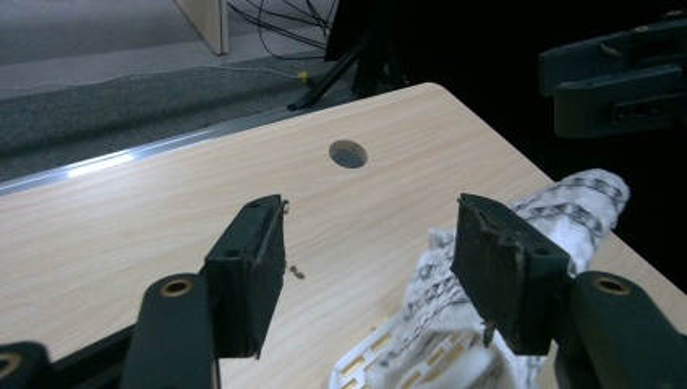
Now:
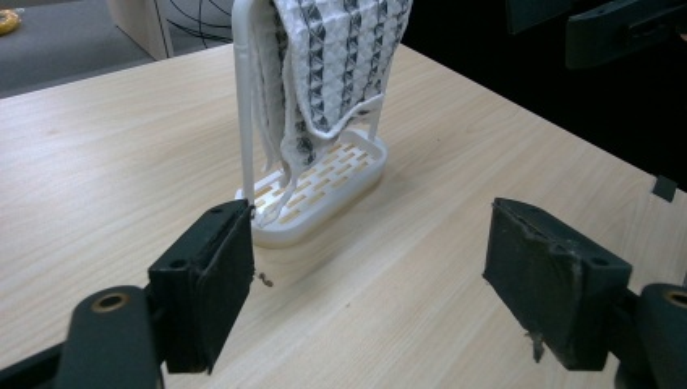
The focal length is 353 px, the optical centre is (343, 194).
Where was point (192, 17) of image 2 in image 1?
[253, 3]
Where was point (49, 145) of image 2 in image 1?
[124, 255]
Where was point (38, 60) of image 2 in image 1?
[94, 29]
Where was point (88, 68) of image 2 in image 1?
[141, 44]
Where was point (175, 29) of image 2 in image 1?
[233, 13]
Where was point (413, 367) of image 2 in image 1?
out of view
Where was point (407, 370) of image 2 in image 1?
out of view
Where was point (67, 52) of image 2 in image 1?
[123, 23]
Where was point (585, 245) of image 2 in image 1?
on the gripper
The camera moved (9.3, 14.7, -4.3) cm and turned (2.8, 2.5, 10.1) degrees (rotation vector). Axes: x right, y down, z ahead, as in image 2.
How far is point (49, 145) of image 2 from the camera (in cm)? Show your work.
Same point in image 1: (124, 255)
Lens distortion: small
Corrected for the turn = (124, 255) rotated by (-2.8, -2.5, -10.1) degrees = (116, 315)
Disparity in y = 315 − 145 = 170 px
Pixels from centre = 315 − 194 = 121 px
Depth = (focal length × move down − pixels from centre × move ahead) / disparity = (353 × 14.7 − 121 × (-4.3)) / 170 = (5189.1 − (-520.3)) / 170 = 5709.4 / 170 = 33.6 cm
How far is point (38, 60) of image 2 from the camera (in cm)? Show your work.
Same point in image 1: (94, 29)
Lens distortion: small
Corrected for the turn = (94, 29) rotated by (-2.8, -2.5, -10.1) degrees = (51, 92)
Disparity in y = 92 − 60 = 32 px
Pixels from centre = 92 − 194 = -102 px
Depth = (focal length × move down − pixels from centre × move ahead) / disparity = (353 × 14.7 − (-102) × (-4.3)) / 32 = (5189.1 − 438.6) / 32 = 4750.5 / 32 = 148.5 cm
